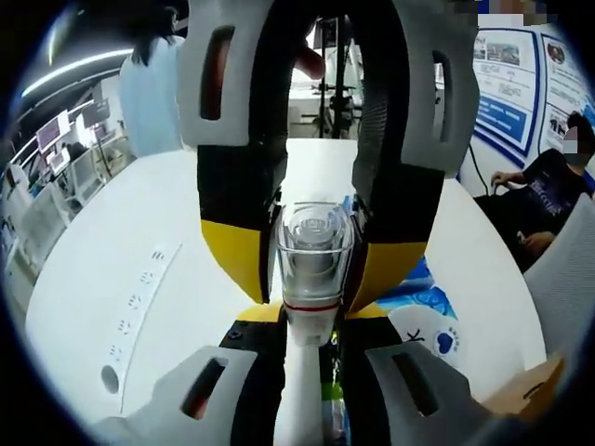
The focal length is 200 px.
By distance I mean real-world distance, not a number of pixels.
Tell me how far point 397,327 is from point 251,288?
0.101 metres

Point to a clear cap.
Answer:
(314, 252)

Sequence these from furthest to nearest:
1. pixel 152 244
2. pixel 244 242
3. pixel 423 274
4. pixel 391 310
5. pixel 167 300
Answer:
pixel 152 244, pixel 167 300, pixel 423 274, pixel 391 310, pixel 244 242

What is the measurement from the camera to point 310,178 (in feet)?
1.266

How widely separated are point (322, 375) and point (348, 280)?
123 mm

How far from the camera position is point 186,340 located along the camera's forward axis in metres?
0.148

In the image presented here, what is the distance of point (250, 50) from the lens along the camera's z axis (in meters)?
0.034

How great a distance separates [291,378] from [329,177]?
0.345 meters

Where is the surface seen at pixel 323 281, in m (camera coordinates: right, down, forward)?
(0.007, 0.026, 0.075)

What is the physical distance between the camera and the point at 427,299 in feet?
0.421

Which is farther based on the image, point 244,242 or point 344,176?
point 344,176

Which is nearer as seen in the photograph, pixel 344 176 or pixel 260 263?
pixel 260 263

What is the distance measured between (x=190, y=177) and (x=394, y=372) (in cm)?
50.7

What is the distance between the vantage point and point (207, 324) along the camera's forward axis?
0.546 feet

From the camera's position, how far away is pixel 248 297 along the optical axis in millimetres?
196

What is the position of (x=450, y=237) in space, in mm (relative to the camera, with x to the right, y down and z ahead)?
(231, 34, 253)

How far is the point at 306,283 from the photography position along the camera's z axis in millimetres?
76

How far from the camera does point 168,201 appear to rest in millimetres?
344
